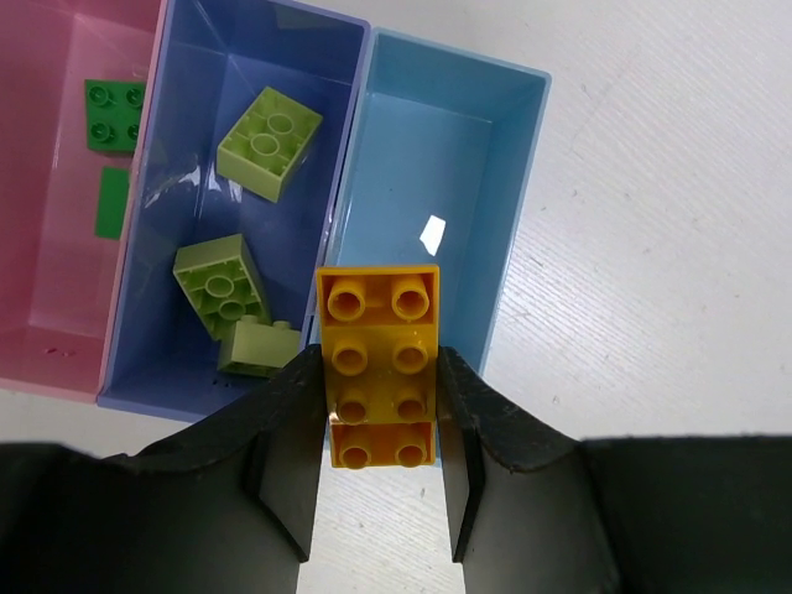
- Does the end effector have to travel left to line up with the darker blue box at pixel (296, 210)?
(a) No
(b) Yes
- b
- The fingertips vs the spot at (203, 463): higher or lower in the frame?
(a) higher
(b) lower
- a
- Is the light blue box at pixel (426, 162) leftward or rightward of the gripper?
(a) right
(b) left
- a
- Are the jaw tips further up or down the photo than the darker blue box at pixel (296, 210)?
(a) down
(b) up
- a
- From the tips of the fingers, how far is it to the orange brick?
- 12 mm
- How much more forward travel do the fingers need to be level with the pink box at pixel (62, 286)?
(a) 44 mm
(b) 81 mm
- b
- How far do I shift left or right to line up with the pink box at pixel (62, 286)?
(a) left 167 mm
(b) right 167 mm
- a
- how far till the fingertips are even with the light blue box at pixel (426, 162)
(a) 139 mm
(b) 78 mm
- a
